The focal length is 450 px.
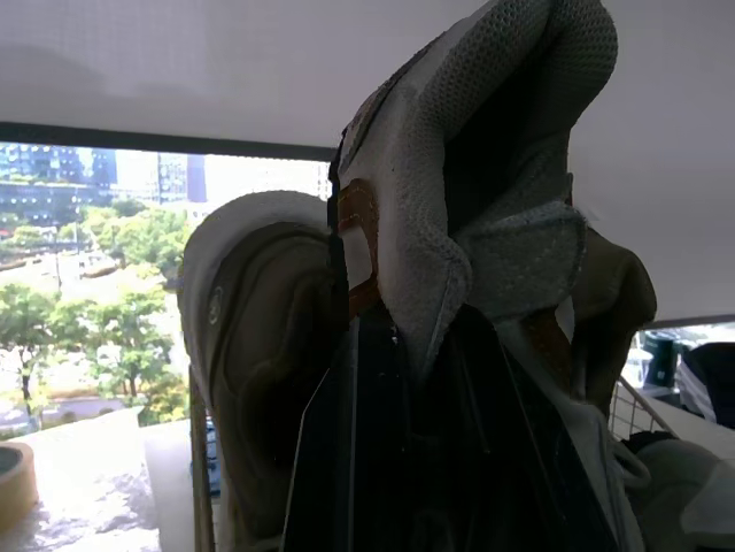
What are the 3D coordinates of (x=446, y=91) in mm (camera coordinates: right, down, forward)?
(13, -32, 76)

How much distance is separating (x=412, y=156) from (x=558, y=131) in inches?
1.33

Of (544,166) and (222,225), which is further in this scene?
(222,225)

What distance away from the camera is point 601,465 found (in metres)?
0.080

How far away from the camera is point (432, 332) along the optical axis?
0.241 feet

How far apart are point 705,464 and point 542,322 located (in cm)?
19.1

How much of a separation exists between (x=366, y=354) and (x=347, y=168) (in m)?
0.056

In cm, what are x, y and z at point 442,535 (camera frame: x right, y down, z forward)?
(1.1, 3.8, 6.7)

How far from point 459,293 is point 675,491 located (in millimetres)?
212

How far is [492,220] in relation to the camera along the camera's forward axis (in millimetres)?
88

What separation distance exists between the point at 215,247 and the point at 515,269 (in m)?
0.151

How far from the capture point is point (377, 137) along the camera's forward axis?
3.67 inches

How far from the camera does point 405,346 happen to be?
2.94 inches

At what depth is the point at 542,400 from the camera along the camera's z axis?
67 mm

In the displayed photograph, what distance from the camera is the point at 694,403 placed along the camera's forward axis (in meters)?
0.875

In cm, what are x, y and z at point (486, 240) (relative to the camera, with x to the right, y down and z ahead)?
(2.3, -0.8, 8.8)

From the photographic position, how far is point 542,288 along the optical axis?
9.0 centimetres

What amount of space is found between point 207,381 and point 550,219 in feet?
0.484

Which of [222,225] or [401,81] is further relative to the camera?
[222,225]

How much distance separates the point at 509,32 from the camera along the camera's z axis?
0.073 m

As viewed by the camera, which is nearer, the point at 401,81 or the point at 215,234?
the point at 401,81
